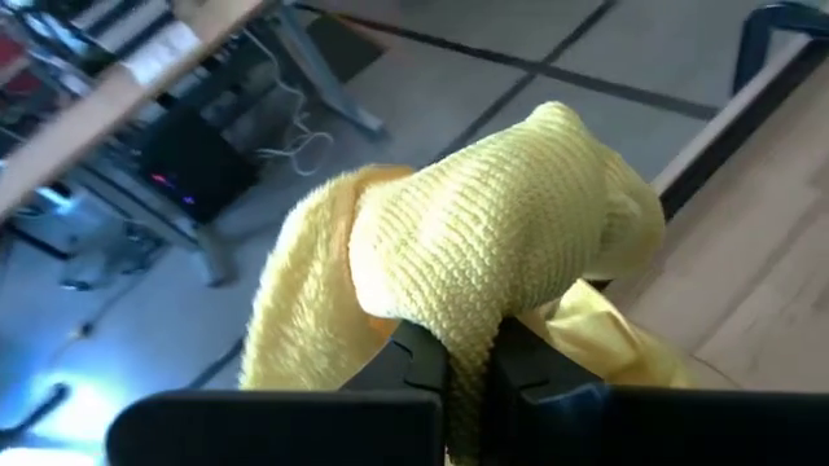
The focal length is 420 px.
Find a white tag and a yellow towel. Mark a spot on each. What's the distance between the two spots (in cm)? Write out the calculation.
White tag: pixel (174, 43), depth ≈ 178.0 cm
Yellow towel: pixel (447, 246), depth ≈ 8.7 cm
Offset in the image plane ≈ 133.9 cm
Depth offset = 178.0 − 8.7 = 169.3 cm
Distance = √(offset in the image plane² + depth offset²) = √(133.9² + 169.3²) = 215.9 cm
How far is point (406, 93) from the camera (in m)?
2.52
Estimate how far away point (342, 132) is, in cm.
256.6
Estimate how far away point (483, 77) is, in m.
2.27
